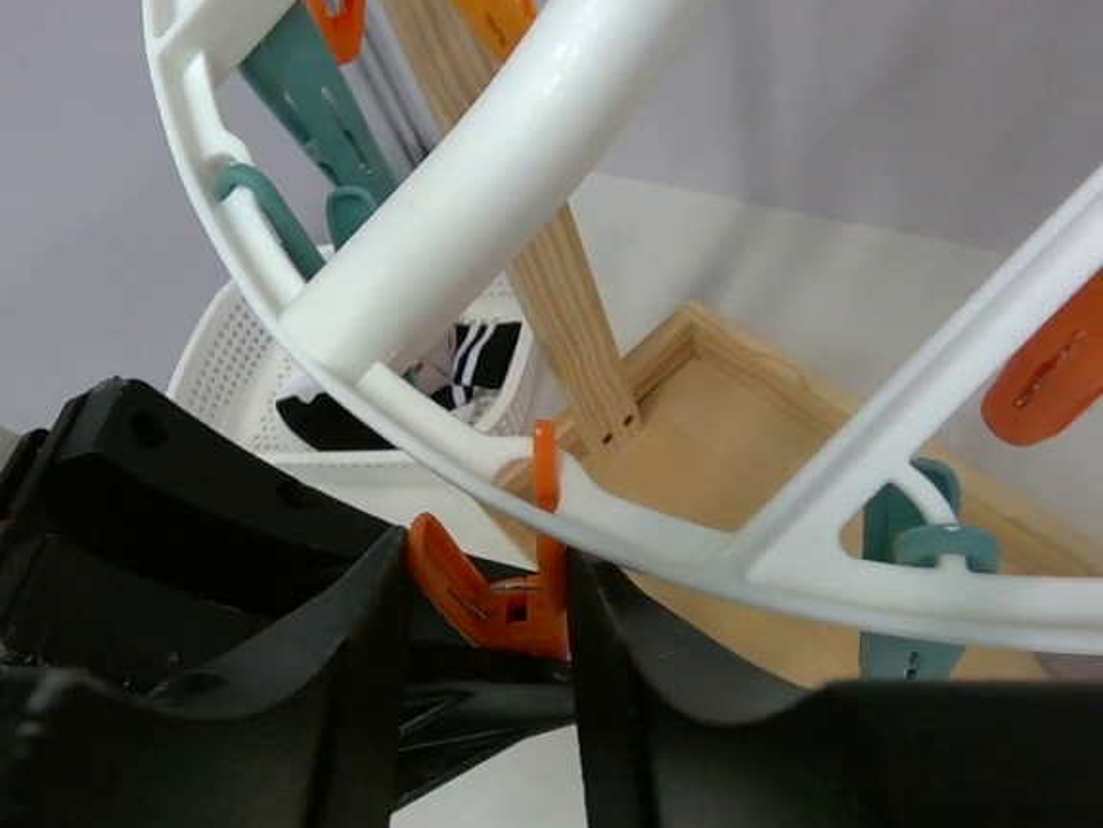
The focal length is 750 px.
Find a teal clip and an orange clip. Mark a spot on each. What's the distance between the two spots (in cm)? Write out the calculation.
Teal clip: at (292, 69), depth ≈ 17.6 cm
Orange clip: at (517, 614), depth ≈ 15.8 cm
Difference across the image ≈ 13.6 cm
Depth difference = 17.6 - 15.8 = 1.8 cm
Straight-line distance = sqrt(difference across the image^2 + depth difference^2) = sqrt(13.6^2 + 1.8^2) = 13.7 cm
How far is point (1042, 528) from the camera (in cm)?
43.1
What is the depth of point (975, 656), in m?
0.449
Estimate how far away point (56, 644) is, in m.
0.121
